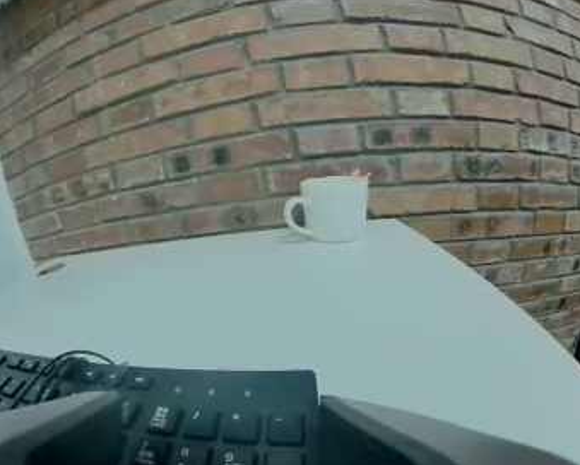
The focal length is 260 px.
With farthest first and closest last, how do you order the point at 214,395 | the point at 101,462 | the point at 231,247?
the point at 231,247 > the point at 214,395 > the point at 101,462

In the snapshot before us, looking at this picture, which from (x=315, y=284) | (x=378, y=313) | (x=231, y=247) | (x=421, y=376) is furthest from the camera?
(x=231, y=247)

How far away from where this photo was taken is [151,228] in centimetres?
48.1

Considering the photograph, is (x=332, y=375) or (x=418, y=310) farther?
(x=418, y=310)

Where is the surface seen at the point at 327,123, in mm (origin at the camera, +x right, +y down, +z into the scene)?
(69, -187, 457)

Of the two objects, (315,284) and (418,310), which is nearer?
(418,310)

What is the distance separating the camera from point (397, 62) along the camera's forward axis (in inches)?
17.16

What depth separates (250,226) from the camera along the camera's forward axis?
1.620 feet

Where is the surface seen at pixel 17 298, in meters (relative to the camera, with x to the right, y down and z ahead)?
(-0.453, 0.098, 0.275)

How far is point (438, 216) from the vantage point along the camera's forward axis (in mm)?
510

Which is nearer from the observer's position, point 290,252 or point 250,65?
point 290,252

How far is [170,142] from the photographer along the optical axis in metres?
0.443

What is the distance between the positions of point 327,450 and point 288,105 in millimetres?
472

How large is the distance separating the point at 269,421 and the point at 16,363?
0.626 feet

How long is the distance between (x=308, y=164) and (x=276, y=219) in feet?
0.374

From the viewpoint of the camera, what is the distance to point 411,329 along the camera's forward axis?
0.196 meters

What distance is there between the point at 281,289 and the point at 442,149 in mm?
419

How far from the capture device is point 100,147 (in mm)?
430

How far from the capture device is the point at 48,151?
0.416m

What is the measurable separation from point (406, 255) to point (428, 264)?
0.111 feet

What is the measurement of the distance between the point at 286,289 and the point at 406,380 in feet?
0.485

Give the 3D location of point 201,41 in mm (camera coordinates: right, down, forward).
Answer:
(-134, -346, 403)

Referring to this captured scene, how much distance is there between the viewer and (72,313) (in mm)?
230
